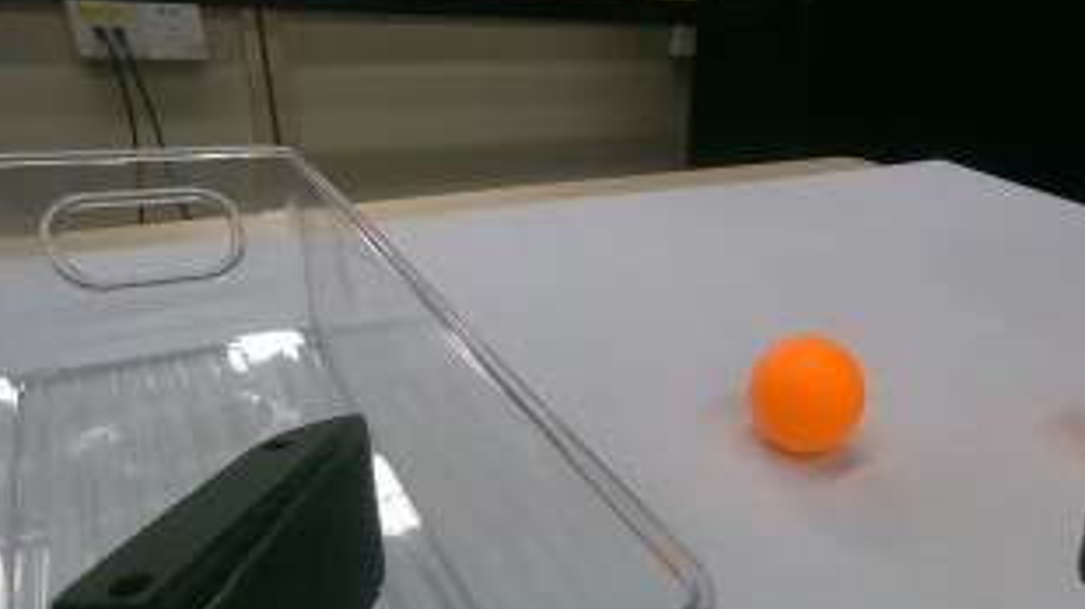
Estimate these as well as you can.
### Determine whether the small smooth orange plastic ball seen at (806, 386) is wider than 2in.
no

